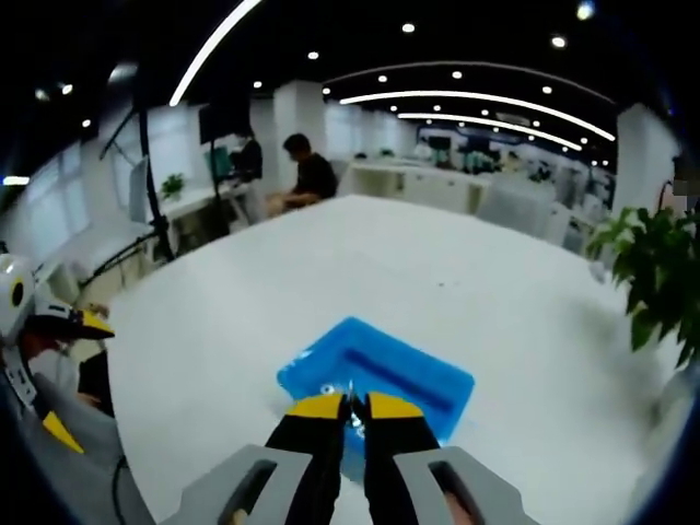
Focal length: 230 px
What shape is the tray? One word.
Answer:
Rectangular
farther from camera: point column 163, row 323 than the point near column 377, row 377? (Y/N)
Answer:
Y
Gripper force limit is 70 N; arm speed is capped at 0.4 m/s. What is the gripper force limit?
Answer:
70 N
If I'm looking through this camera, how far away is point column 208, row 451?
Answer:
0.169 metres
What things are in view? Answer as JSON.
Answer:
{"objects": ["tray", "table", "gripper", "plant", "people", "desks", "ceiling lights", "robot arm"]}
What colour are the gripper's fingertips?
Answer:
The gripper's fingertips are yellow.
